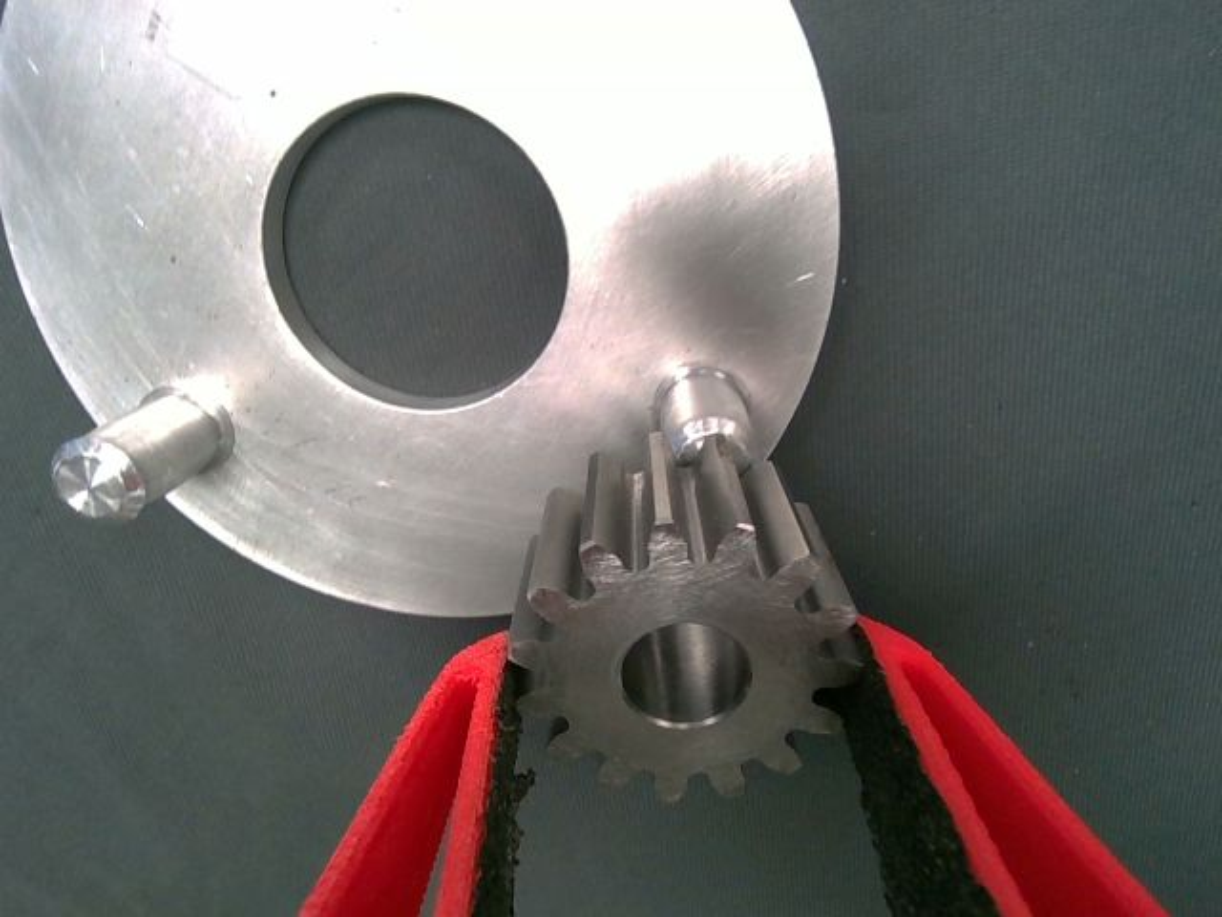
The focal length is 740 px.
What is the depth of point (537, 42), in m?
0.108
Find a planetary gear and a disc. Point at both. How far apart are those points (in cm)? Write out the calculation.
Planetary gear: at (684, 612), depth ≈ 8.1 cm
Disc: at (159, 123), depth ≈ 11.4 cm
Gap in the image plane ≈ 10.5 cm
Depth gap = 11.4 - 8.1 = 3.3 cm
Total distance = √(gap in the image plane² + depth gap²) = √(10.5² + 3.3²) = 11.0 cm
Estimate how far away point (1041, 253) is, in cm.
12.3
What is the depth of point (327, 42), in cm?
10.9
